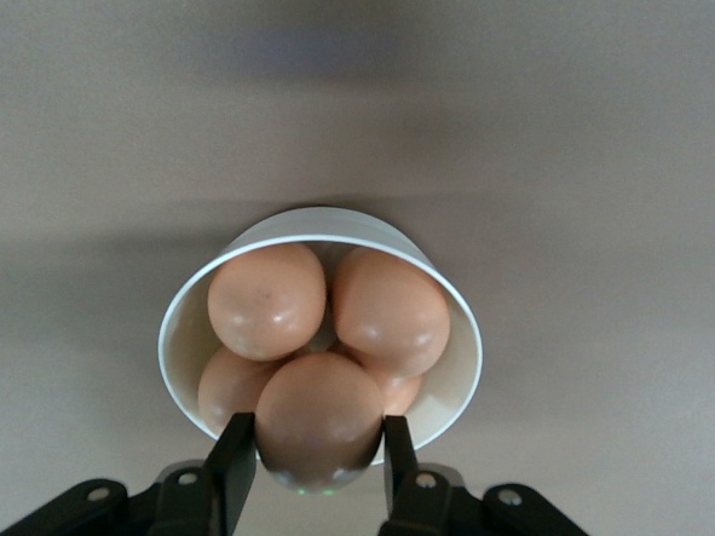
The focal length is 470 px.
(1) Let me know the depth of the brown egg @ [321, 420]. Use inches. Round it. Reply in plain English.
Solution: Roughly 5 in from the viewpoint.
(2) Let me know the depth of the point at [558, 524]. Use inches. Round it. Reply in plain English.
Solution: Roughly 4 in from the viewpoint.
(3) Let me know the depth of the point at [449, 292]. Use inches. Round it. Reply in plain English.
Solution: Roughly 6 in from the viewpoint.
